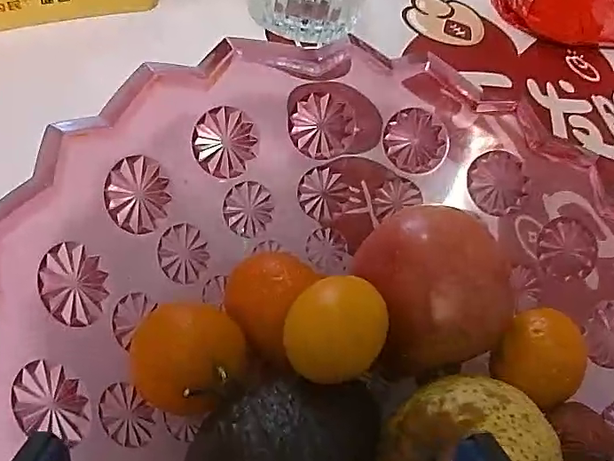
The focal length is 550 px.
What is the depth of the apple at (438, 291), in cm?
19.2
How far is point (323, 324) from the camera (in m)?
0.158
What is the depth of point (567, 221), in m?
0.213
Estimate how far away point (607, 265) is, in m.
0.202
